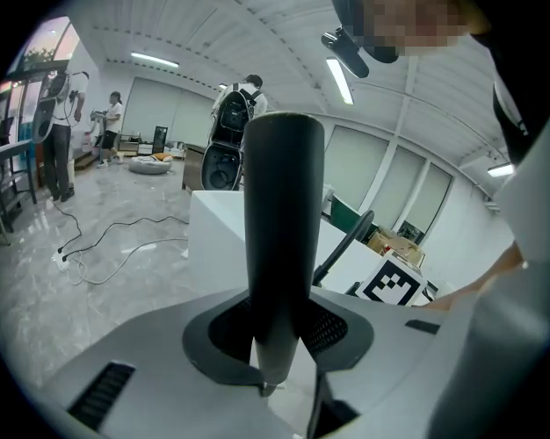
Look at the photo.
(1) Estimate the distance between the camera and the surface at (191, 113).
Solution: 3.70 m.
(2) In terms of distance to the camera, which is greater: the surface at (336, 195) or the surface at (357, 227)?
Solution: The surface at (336, 195).
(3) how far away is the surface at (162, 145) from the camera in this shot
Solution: 3.13 m.
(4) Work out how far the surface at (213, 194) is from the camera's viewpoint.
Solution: 0.71 m.
